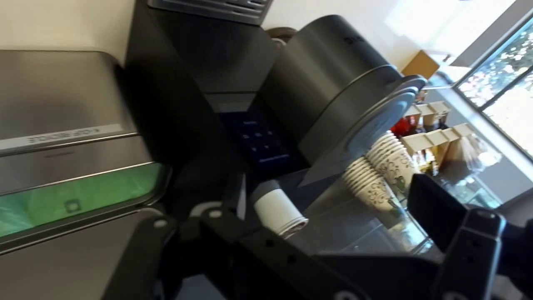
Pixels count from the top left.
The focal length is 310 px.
How wide is the small white cup at <278, 208> where the fingers would close on it? Give it in centimetres.
Answer:
Approximately 4.0 cm.
How far away from the viewer does the small white cup at <278, 208> sit? Give it in centimetres.
Answer:
Approximately 32.2 cm.
how long is the small white cup at <278, 208>
Give it in centimetres.
Answer:
Approximately 6.2 cm.
